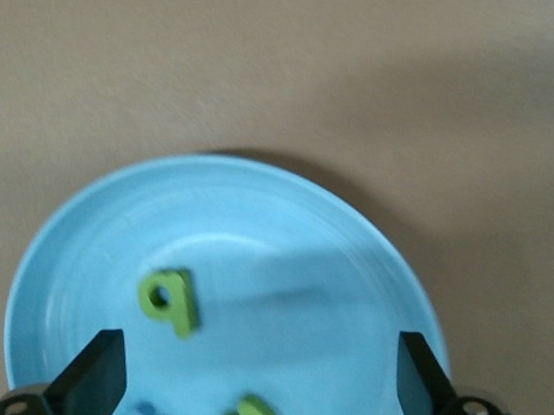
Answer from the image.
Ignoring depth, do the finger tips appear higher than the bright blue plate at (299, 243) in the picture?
No.

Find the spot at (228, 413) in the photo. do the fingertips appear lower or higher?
In the photo, the fingertips appear higher than the spot at (228, 413).

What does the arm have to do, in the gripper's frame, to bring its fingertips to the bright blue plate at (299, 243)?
The move is 14 mm right, 31 mm up and 45 mm forward.

